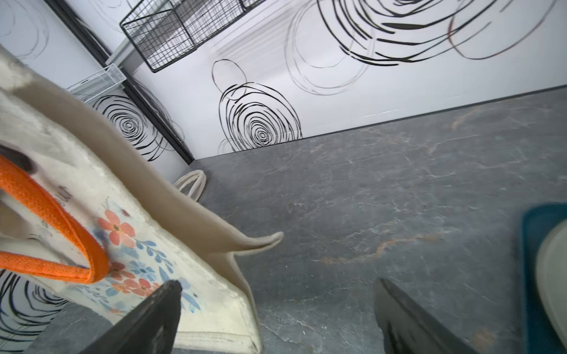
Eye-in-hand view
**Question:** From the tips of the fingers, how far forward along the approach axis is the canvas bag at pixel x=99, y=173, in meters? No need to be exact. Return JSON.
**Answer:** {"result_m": 0.06}

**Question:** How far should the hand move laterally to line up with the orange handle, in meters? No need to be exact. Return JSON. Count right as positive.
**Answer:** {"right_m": -0.22}

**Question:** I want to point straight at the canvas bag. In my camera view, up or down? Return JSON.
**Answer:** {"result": "up"}

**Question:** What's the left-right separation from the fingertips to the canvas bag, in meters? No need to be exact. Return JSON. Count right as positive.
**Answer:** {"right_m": -0.13}

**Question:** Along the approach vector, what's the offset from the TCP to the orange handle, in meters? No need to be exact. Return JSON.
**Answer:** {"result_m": 0.08}

